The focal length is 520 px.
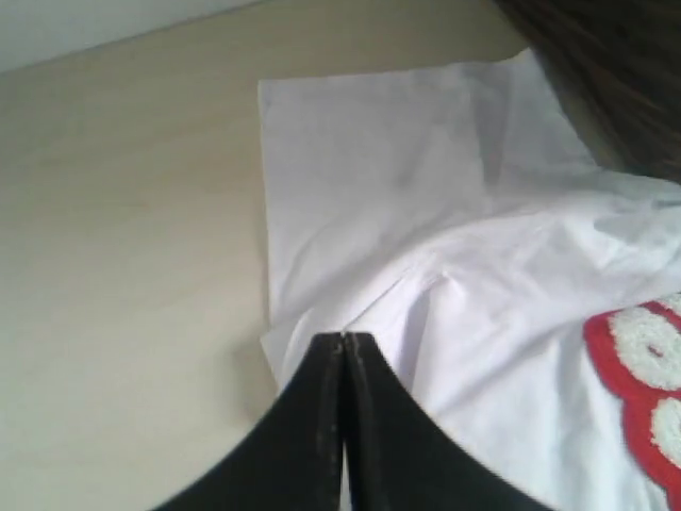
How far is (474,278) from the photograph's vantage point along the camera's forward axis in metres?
0.255

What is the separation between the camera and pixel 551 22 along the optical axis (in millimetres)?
304

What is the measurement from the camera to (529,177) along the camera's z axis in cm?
28.7

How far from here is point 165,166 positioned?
0.311 meters

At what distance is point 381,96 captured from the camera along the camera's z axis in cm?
32.6

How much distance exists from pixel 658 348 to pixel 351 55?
0.242 m

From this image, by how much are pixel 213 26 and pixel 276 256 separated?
7.56 inches

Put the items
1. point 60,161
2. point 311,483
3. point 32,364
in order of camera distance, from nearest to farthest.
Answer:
1. point 311,483
2. point 32,364
3. point 60,161

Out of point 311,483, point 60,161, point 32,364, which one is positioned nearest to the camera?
point 311,483

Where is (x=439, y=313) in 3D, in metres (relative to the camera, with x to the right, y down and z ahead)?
(0.047, 0.038, 0.243)

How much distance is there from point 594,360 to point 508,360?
37mm

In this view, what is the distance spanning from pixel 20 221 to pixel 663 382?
13.07 inches

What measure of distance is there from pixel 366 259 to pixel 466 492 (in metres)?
0.209

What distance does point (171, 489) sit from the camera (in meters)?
0.225

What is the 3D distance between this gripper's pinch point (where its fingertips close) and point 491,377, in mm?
127

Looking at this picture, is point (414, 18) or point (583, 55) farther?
point (414, 18)

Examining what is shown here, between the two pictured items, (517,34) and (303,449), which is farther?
(517,34)

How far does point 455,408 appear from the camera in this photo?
21.8 cm

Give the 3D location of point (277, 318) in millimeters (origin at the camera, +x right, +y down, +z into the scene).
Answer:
(-30, 43, 259)

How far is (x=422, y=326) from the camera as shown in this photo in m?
0.239

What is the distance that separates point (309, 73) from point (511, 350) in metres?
0.212

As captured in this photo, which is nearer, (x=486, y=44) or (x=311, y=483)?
(x=311, y=483)

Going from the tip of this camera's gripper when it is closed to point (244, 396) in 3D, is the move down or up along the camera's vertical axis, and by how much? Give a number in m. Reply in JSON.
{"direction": "down", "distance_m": 0.044}

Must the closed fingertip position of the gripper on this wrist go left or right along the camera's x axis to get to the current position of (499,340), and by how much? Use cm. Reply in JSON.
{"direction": "right", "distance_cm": 7.1}

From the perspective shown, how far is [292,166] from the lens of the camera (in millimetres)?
305

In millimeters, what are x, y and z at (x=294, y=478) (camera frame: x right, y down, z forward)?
(-5, 30, 64)

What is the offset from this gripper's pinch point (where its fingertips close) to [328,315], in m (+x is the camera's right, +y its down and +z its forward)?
(-0.007, 0.009, 0.134)
